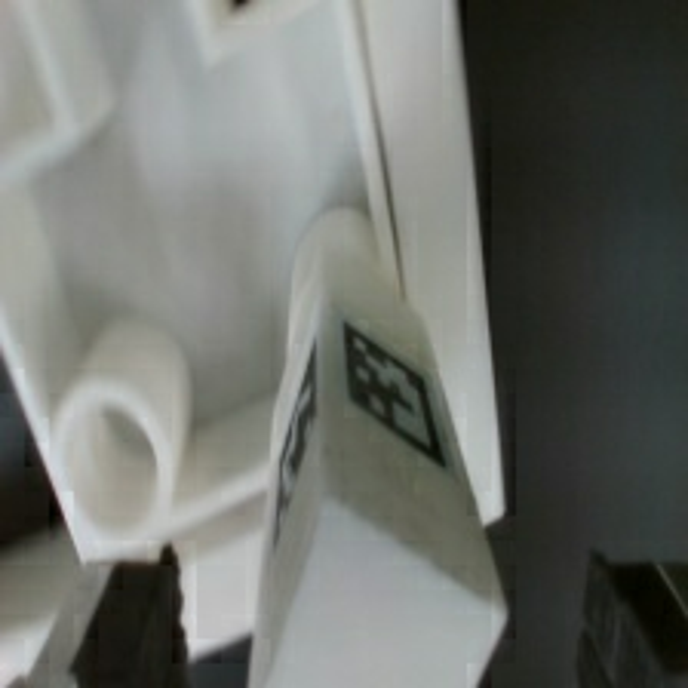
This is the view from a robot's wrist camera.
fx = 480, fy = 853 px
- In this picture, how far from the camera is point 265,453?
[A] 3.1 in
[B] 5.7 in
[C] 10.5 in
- B
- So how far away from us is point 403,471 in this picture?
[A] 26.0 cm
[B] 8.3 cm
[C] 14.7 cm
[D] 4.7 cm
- B
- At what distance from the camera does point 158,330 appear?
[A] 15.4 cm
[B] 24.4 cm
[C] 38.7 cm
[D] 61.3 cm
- A
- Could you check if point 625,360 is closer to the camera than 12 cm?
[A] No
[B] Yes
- A
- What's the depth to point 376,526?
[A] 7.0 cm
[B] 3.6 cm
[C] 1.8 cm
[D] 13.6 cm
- A
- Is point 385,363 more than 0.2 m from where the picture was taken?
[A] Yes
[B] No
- B
